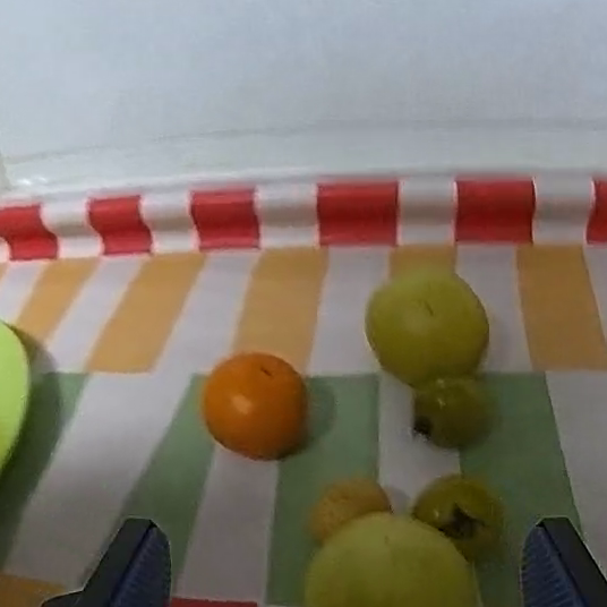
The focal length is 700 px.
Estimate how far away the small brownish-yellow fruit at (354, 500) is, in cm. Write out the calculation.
True span ≈ 2.6 cm
Edges: (309, 522), (382, 488)
Span in pixels = √((382 − 309)² + (522 − 488)²) = 81 px
Distance = focal length × true span / span in pixels = 700 × 2.6 / 81 = 22.5 cm
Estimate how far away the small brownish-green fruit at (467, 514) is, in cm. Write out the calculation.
True span ≈ 3.0 cm
Edges: (430, 485), (502, 542)
Span in pixels = √((502 − 430)² + (542 − 485)²) = 92 px
Distance = focal length × true span / span in pixels = 700 × 3.0 / 92 = 22.8 cm
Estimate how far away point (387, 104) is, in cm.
36.5
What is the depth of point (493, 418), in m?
0.276
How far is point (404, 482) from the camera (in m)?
0.253
